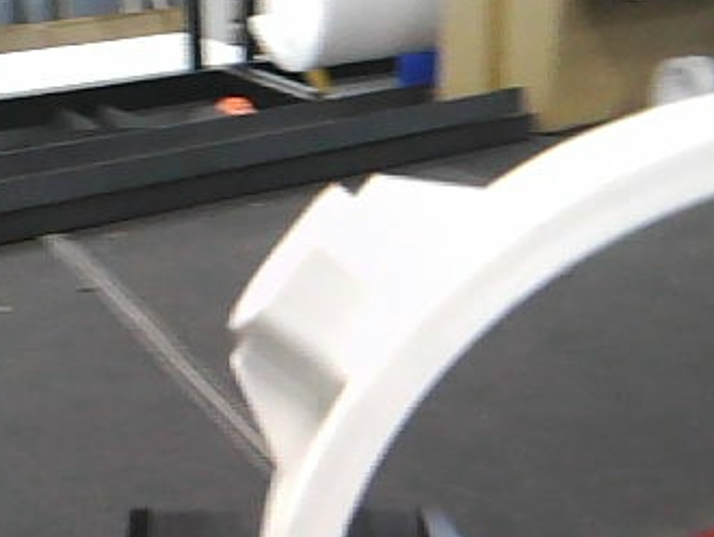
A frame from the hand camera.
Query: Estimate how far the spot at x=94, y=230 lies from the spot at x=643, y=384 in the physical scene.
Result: 29.6 inches
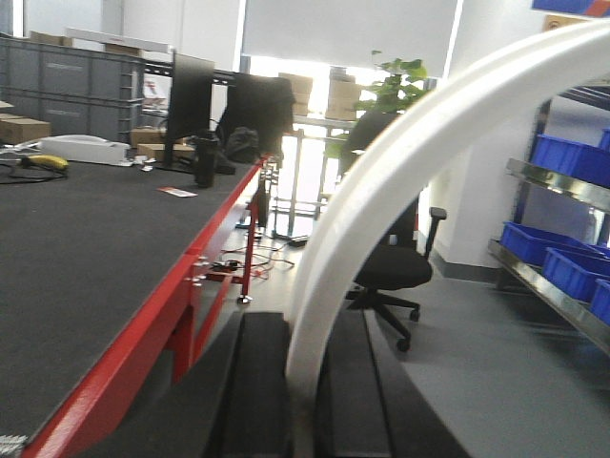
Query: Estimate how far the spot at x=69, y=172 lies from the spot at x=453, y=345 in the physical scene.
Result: 75.0 inches
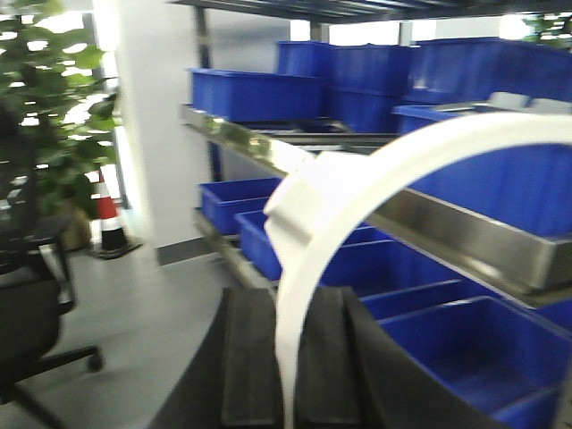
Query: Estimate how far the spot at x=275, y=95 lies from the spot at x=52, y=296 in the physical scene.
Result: 42.1 inches
